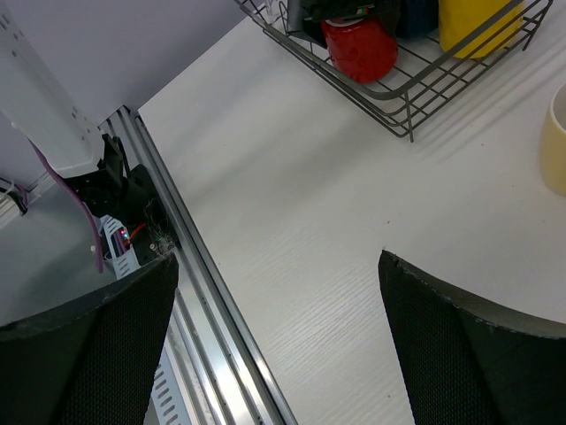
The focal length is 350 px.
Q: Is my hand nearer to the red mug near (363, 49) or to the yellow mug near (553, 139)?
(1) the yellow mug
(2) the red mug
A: 1
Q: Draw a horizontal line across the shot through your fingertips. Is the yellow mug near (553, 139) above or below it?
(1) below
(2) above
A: 2
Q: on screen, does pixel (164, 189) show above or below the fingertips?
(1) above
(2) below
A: 1
